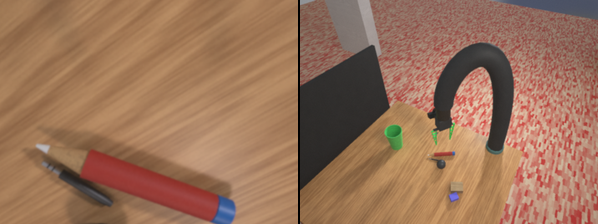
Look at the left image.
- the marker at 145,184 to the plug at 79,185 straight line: 4.8cm
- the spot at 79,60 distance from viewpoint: 15.8cm
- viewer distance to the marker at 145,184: 16.8cm
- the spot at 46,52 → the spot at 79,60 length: 1.9cm
